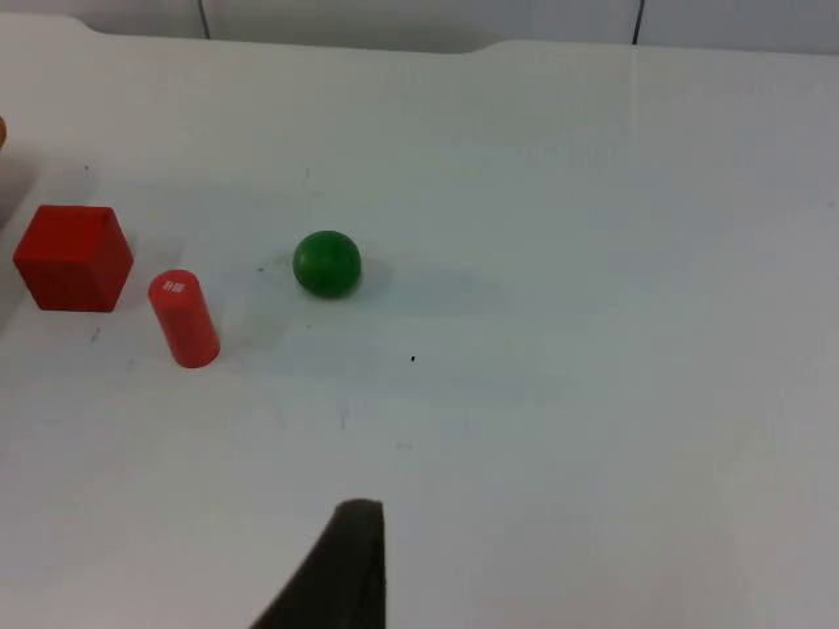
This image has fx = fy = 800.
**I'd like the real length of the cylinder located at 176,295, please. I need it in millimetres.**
I'd say 65 millimetres.

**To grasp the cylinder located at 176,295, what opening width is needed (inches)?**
Just about 1.1 inches.

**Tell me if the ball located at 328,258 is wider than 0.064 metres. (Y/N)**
N

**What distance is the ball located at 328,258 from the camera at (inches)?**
20.1 inches from the camera.

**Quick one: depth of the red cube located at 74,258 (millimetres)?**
Depth: 494 millimetres.

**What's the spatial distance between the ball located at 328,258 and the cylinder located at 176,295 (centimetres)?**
Approximately 10.1 centimetres.

